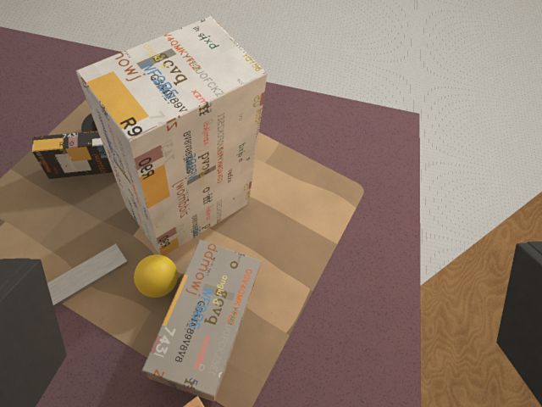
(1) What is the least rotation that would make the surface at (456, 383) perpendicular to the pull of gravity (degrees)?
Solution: 90°.
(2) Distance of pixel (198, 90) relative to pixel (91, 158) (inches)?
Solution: 8.2 inches.
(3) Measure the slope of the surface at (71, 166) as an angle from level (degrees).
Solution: 90°.
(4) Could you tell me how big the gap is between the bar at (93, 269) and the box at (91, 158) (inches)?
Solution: 3.5 inches.
